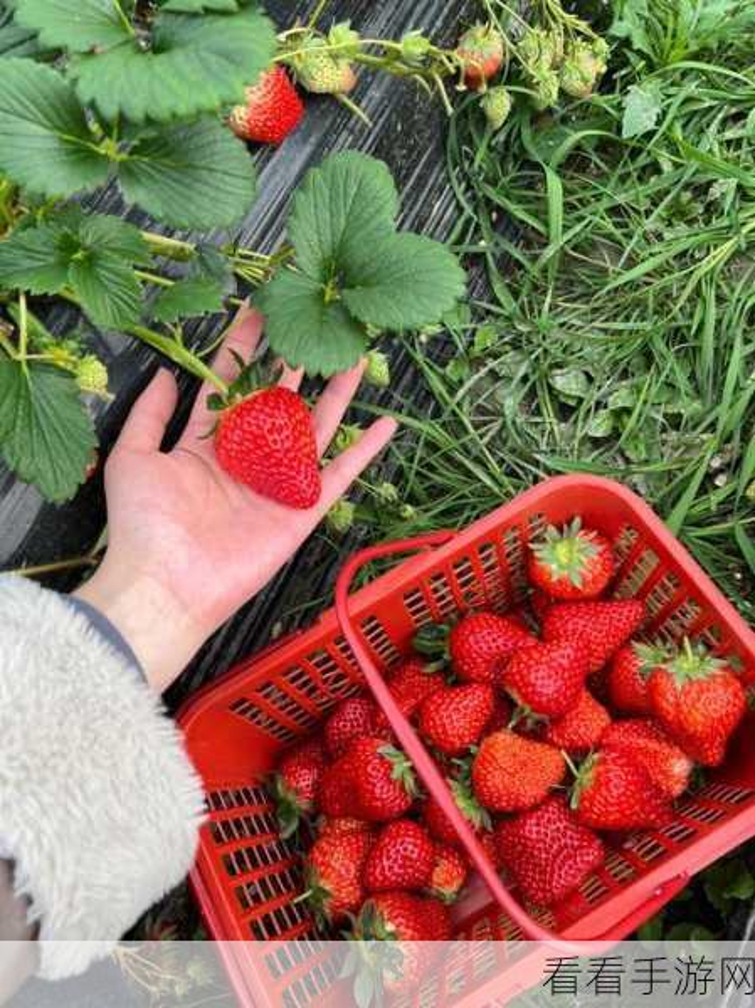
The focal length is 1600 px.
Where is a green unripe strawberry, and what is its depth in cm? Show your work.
Position in the image: (323, 69)
Edge pixels: (301, 54), (352, 89)
Apparent size = sqrt((352 - 301)**2 + (89 - 54)**2) = 62 px
True size ~ 3.2 cm
Distance = focal length * true size / apparent size = 1600 * 3.2 / 62 = 82.6 cm
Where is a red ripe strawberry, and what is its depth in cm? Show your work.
Position in the image: (271, 447)
Edge pixels: (242, 400), (308, 506)
Apparent size = sqrt((308 - 242)**2 + (506 - 400)**2) = 125 px
True size ~ 5.7 cm
Distance = focal length * true size / apparent size = 1600 * 5.7 / 125 = 73.0 cm
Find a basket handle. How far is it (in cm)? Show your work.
Position in the image: (436, 777)
Edge pixels: (338, 575), (587, 951)
Apparent size = sqrt((587 - 338)**2 + (951 - 575)**2) = 451 px
True size ~ 20.1 cm
Distance = focal length * true size / apparent size = 1600 * 20.1 / 451 = 71.3 cm
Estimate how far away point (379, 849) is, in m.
0.795
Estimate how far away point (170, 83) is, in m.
0.581
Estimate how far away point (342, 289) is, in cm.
71.3
